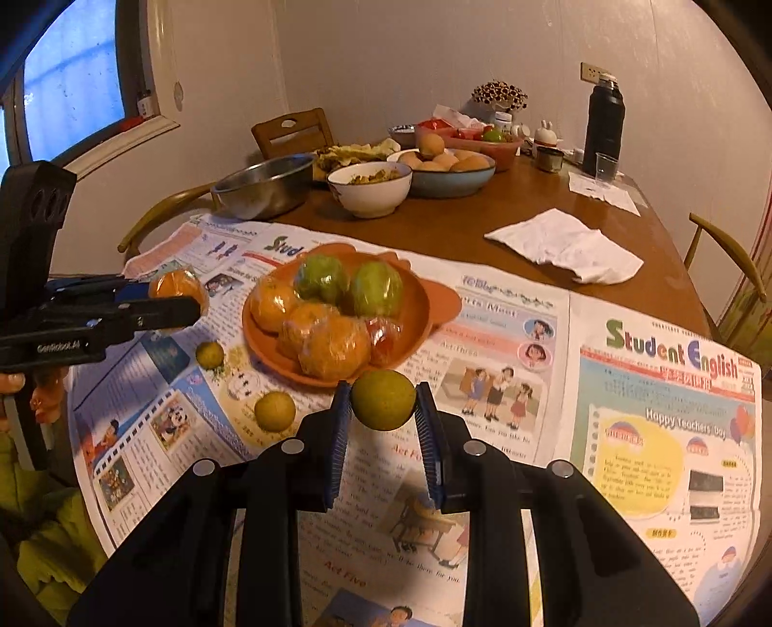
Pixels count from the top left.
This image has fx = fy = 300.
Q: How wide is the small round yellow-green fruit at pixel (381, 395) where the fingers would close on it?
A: roughly 2.5 cm
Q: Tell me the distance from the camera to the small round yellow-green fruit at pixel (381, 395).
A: roughly 10.9 cm
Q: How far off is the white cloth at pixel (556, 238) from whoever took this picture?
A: roughly 31.4 cm
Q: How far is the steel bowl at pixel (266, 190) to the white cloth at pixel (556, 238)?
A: roughly 39.5 cm
